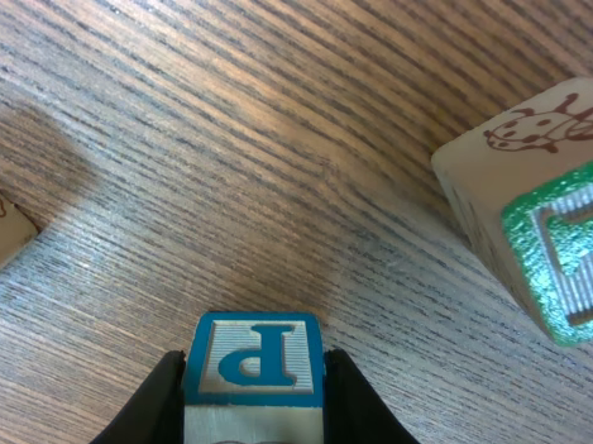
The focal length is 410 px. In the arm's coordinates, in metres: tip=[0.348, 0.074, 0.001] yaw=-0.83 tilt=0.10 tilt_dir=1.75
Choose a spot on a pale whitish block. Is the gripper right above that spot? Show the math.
Pale whitish block: pixel (555, 165)
Going straight down, the gripper lands at: (253, 373)
Gap right in the picture ≈ 0.044 m
Gap up in the picture ≈ 0.054 m
Picture right, in the arm's axes = (cos(yaw), sin(yaw)) = (cos(-0.83), sin(-0.83)) = (0.675, -0.738)
Picture up, in the arm's axes = (-sin(yaw), cos(yaw)) = (0.738, 0.675)
Move = gap right × picture right + gap up × picture up = 0.044 × (0.675, -0.738) + 0.054 × (0.738, 0.675) = (0.070, 0.004) m
Target = tip + move = (0.348, 0.074) + (0.070, 0.004) = (0.418, 0.078) m
Length of the move = √(0.070² + 0.004²) = 0.070 m
Lined up (within 0.02 m)? 0.070 ≥ 0.02, so no
